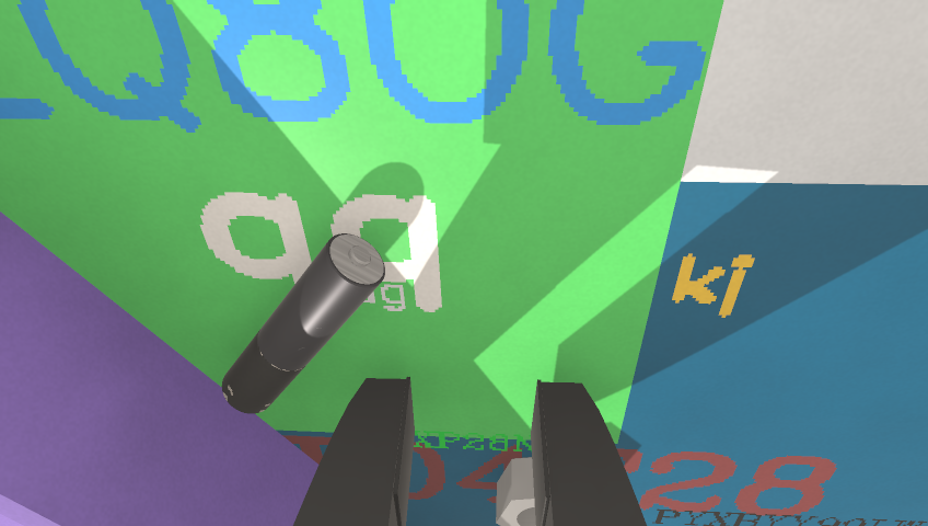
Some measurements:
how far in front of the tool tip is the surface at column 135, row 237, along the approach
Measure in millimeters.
6 mm.

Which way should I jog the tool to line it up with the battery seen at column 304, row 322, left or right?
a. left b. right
a. left

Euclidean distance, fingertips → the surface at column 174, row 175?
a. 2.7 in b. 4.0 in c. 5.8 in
a. 2.7 in

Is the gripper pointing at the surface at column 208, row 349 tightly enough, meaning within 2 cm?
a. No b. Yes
a. No

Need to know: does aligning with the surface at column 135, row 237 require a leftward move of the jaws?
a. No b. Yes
b. Yes

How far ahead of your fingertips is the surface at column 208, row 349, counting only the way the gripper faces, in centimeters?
0.6 cm.

